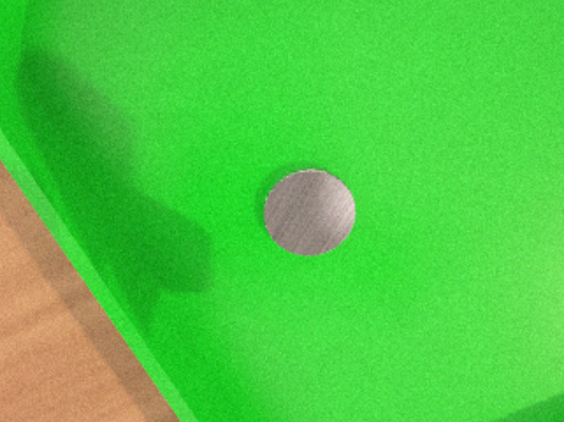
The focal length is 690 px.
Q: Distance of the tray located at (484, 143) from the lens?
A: 15 cm
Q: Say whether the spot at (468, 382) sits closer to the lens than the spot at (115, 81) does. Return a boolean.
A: false
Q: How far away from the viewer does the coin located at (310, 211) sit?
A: 16 cm
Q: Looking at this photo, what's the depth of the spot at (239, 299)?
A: 17 cm
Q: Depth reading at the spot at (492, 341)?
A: 17 cm
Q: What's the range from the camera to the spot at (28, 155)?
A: 13 cm
